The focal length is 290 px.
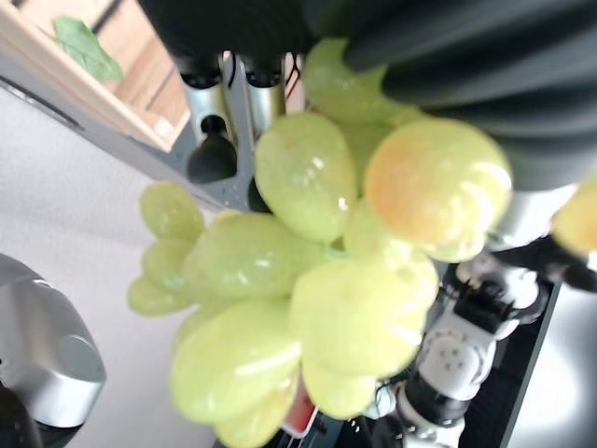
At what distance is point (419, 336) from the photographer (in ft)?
0.243

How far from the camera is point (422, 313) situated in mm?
72

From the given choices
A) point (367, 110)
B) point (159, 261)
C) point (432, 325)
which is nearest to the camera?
point (367, 110)

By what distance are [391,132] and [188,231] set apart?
0.072 m

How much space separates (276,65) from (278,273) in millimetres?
66

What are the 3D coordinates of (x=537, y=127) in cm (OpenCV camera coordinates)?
(4.2, -2.1, 5.3)

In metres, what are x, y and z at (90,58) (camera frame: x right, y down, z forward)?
(-0.241, -0.205, 0.327)

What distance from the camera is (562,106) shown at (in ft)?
0.160

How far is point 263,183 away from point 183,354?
0.152 ft

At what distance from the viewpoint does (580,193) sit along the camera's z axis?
127 millimetres

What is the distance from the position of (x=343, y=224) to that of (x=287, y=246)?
0.015 meters

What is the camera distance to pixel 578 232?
136 mm

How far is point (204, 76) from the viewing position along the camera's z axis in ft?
0.319

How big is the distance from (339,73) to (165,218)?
0.235ft

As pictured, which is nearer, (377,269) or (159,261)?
(377,269)

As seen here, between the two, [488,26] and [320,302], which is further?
[320,302]

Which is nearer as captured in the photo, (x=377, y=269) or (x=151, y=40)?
(x=377, y=269)

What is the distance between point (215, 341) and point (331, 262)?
3.3cm

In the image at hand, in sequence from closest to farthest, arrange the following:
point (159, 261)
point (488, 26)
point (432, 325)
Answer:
point (488, 26) → point (159, 261) → point (432, 325)

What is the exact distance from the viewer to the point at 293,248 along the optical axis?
7.4cm

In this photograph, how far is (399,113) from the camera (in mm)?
62

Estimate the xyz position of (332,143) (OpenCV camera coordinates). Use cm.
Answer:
(0.6, -2.1, 6.4)

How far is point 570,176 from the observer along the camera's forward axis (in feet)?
0.198
